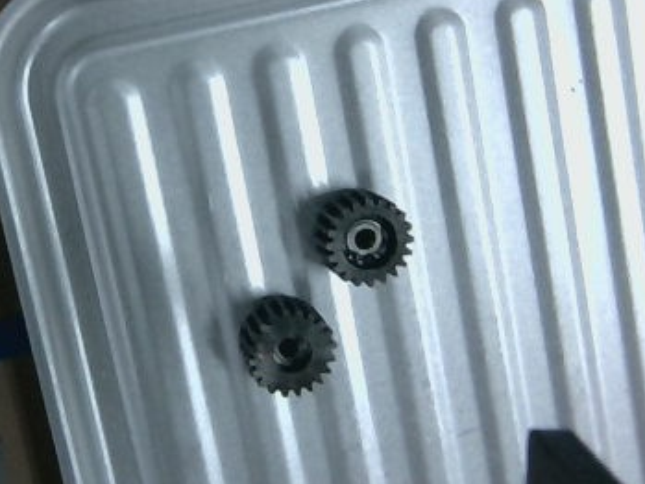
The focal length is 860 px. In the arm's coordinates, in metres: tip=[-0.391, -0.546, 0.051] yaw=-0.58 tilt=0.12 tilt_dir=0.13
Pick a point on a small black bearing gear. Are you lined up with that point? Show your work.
Small black bearing gear: pixel (289, 346)
Spot straight below the gripper: (226, 371)
Offset right in the picture ≈ 0.014 m
Offset up in the picture ≈ 0.007 m
Picture right, in the arm's axes = (cos(yaw), sin(yaw)) = (cos(-0.58), sin(-0.58)) = (0.836, -0.548)
Picture up, in the arm's axes = (-sin(yaw), cos(yaw)) = (0.548, 0.836)
Move = offset right × picture right + offset up × picture up = 0.014 × (0.836, -0.548) + 0.007 × (0.548, 0.836) = (0.016, -0.002) m
New position = tip + move = (-0.391, -0.546) + (0.016, -0.002) = (-0.375, -0.548) m
Distance to move = √(0.016² + (-0.002)²) = 0.016 m
Lined up (within 0.02 m)? 0.016 < 0.02, so yes
